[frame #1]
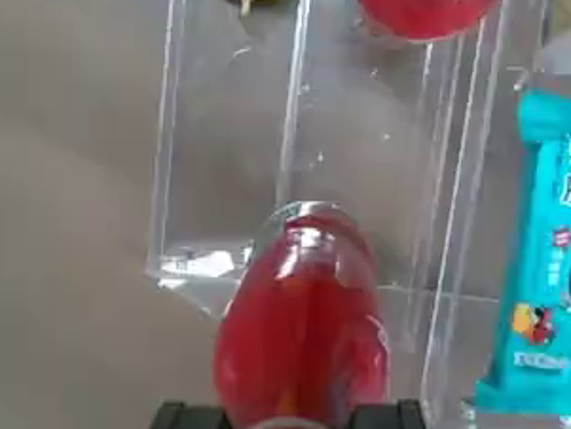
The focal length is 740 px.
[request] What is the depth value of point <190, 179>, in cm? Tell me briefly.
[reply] About 44.7 cm from the camera.
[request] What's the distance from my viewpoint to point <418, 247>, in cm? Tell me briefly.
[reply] Depth: 44.7 cm.
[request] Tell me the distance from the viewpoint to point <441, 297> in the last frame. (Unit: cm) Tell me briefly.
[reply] It's about 45.2 cm away.
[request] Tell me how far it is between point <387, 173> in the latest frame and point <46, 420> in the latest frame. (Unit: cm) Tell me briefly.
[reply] Roughly 26.9 cm in a straight line.
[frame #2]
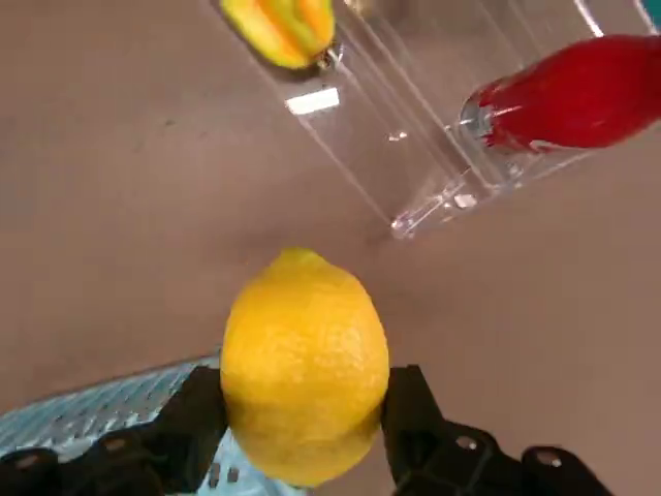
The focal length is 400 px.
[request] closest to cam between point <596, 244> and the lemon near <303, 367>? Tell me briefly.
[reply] The lemon near <303, 367> is nearer the lens.
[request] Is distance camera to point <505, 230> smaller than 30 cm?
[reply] No.
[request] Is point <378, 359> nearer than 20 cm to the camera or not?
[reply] Yes.
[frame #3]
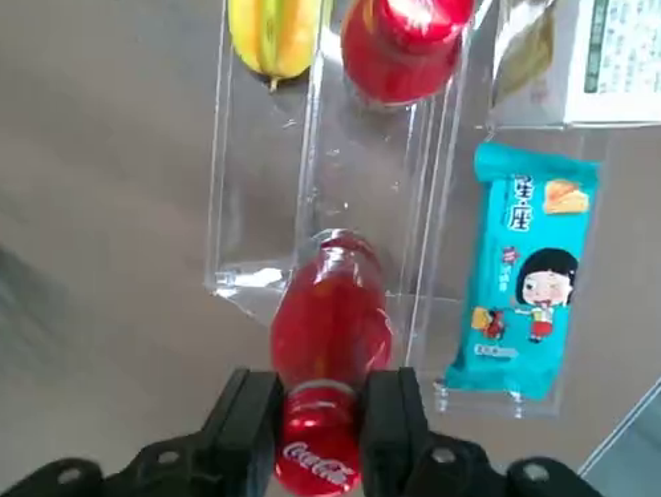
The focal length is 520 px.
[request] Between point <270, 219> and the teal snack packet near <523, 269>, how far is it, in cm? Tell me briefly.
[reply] About 23.6 cm.
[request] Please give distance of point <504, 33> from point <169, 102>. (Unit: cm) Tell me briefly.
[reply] Approximately 26.9 cm.
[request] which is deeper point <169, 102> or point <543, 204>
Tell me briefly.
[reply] Point <169, 102> is the farther one.
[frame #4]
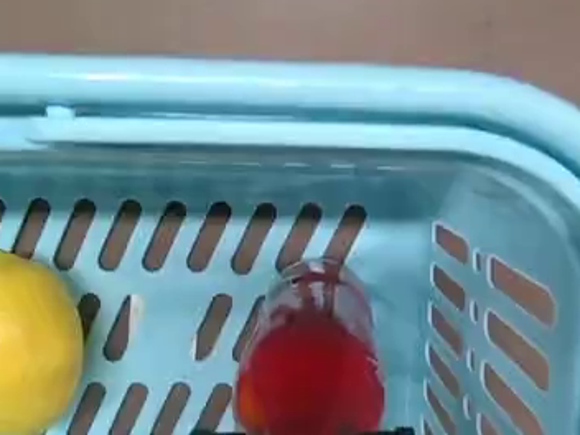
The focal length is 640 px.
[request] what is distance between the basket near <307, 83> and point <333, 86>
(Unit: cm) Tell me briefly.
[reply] roughly 0.5 cm
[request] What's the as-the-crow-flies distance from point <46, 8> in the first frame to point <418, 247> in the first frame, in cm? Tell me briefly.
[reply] Roughly 26.0 cm.
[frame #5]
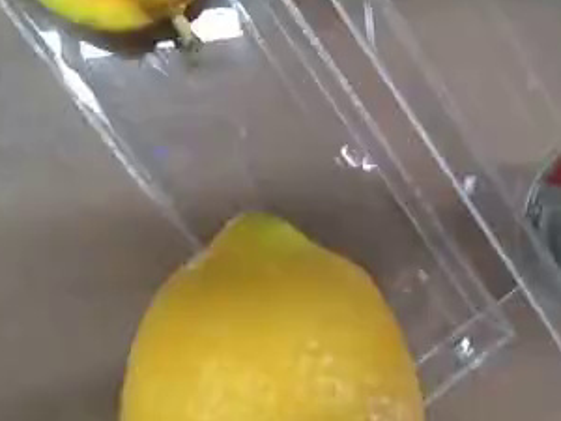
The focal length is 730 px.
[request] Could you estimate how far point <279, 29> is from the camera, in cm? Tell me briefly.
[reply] About 26.6 cm.
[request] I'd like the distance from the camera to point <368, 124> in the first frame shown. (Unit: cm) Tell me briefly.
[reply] Around 43.5 cm.
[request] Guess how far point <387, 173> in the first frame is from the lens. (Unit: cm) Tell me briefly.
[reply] About 44.0 cm from the camera.
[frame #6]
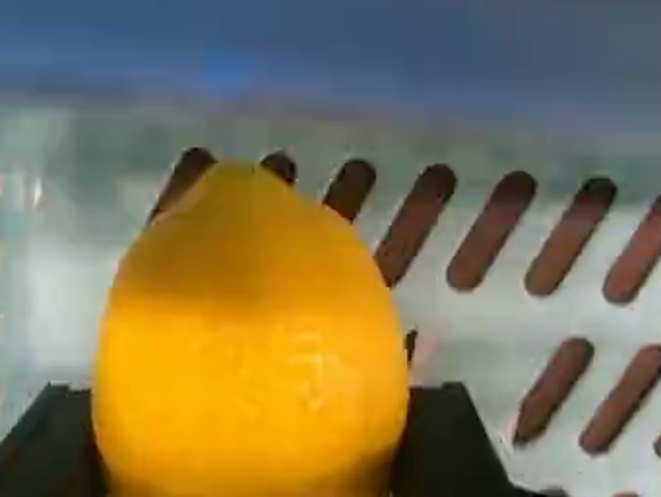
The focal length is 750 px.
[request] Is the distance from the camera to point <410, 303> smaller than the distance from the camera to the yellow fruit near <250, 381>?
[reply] No.
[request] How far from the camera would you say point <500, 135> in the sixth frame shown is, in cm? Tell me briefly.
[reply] Approximately 20.1 cm.
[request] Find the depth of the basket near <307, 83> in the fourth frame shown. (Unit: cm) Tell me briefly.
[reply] The depth is 12.8 cm.
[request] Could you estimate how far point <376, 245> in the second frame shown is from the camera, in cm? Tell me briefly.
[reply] About 38.8 cm.
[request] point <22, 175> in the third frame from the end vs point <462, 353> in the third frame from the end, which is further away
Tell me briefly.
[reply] Point <22, 175> in the third frame from the end is more distant.
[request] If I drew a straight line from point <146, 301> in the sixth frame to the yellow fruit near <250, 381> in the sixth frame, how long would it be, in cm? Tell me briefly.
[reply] Best guess: 2.2 cm.
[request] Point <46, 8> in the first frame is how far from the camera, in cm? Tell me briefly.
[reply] Around 43.2 cm.
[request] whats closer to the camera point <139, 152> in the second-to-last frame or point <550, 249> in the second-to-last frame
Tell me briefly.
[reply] It's point <550, 249> in the second-to-last frame.
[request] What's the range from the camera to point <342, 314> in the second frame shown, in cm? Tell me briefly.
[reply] About 11.9 cm.
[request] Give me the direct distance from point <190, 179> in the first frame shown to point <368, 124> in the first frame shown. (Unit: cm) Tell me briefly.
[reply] The distance is about 11.2 cm.
